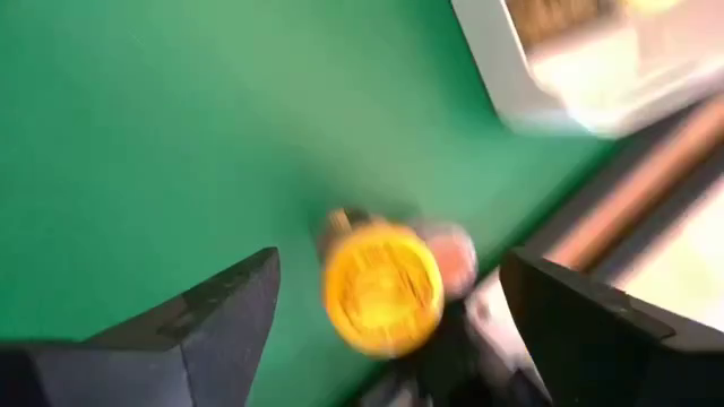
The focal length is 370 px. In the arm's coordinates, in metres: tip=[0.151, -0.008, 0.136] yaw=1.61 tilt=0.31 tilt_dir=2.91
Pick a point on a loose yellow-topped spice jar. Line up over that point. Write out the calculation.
Loose yellow-topped spice jar: at (382, 289)
Going straight down, the gripper lands at: (373, 235)
Offset right in the picture ≈ 0.005 m
Offset up in the picture ≈ -0.025 m
Picture right, in the arm's axes = (cos(yaw), sin(yaw)) = (cos(1.61), sin(1.61)) = (-0.039, 0.999)
Picture up, in the arm's axes = (-sin(yaw), cos(yaw)) = (-0.999, -0.039)
Move = offset right * picture right + offset up * picture up = 0.005 * (-0.039, 0.999) + (-0.025) * (-0.999, -0.039) = (0.025, 0.006) m
Target = tip + move = (0.151, -0.008) + (0.025, 0.006) = (0.176, -0.002) m
Distance to move = sqrt(0.025^2 + 0.006^2) = 0.026 m
Lined up before moving (within 0.02 m)? 0.026 >= 0.02, so no
